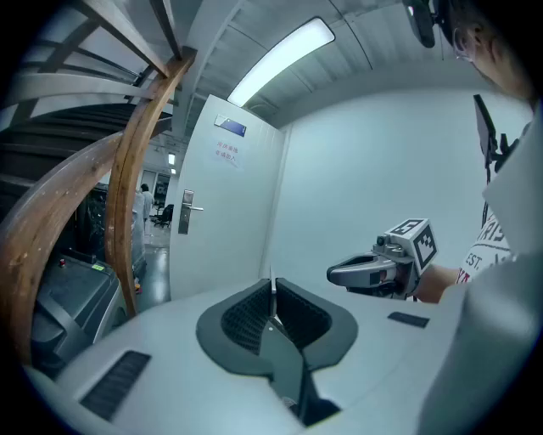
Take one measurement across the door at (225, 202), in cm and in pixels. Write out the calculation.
True size ≈ 83.6 cm
Opposite edges: (176, 194), (272, 211)
Size in pixels = √((272 - 176)² + (211 - 194)²) = 97 px
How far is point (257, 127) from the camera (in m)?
1.041
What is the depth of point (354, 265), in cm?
18.7
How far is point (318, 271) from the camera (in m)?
0.860
